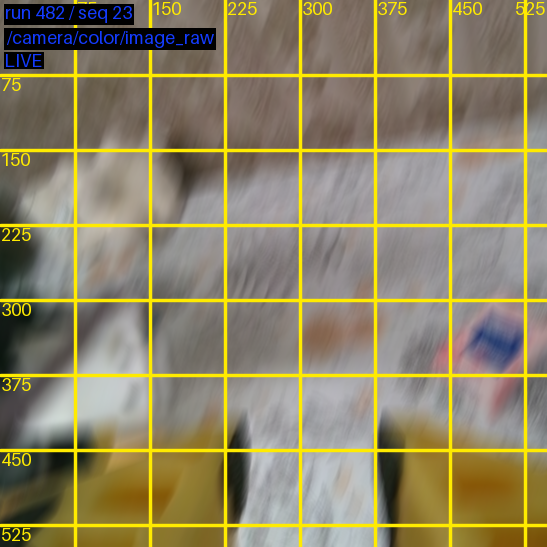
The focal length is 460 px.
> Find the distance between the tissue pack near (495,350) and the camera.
31.3 cm.
